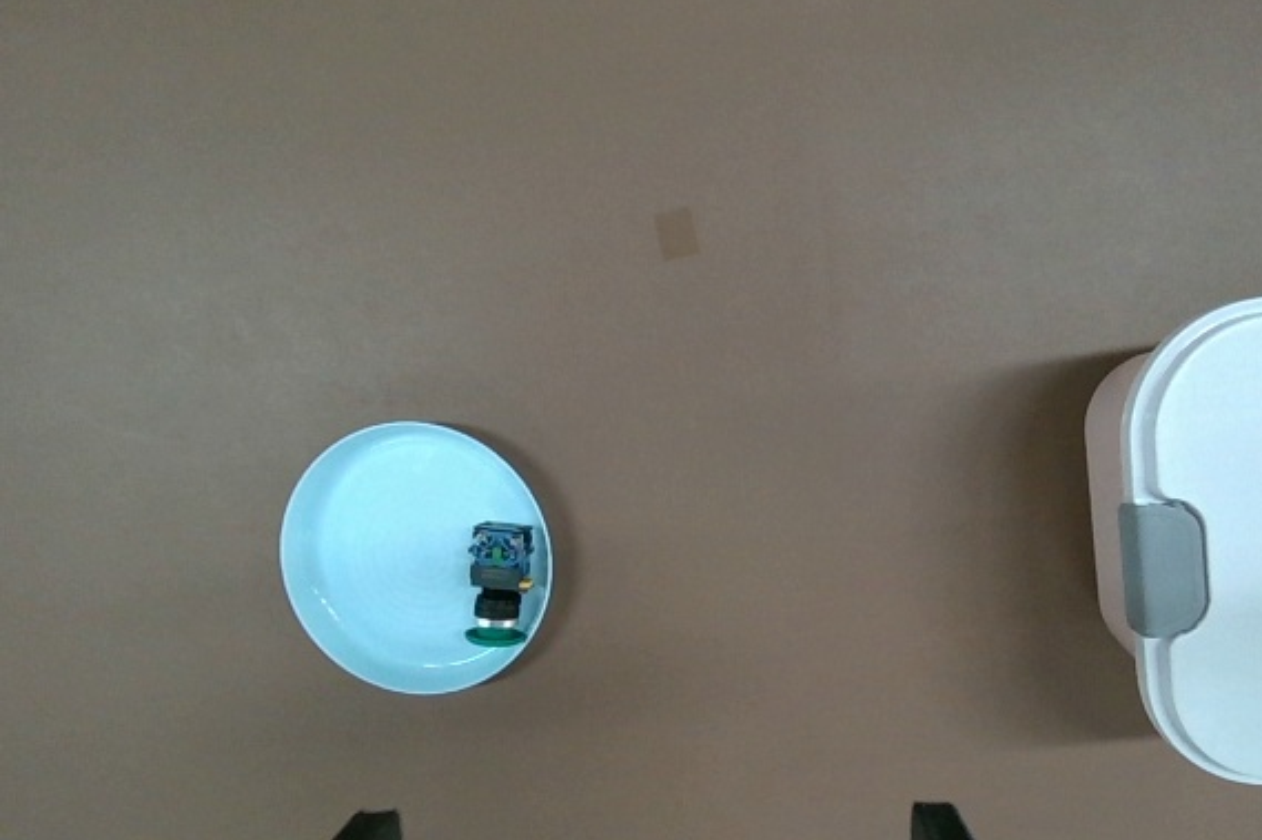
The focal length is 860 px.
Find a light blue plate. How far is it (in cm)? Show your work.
Pixel: (387, 508)
Edge pixels: (280, 557), (551, 557)
Size in pixels = 551 − 280 = 271 px
Real size ≈ 18.3 cm
Depth = focal length × real size ÷ size in pixels = 860 × 18.3 ÷ 271 = 58.1 cm
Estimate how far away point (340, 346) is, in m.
0.571
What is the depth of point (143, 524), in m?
0.597
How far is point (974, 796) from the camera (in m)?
0.584
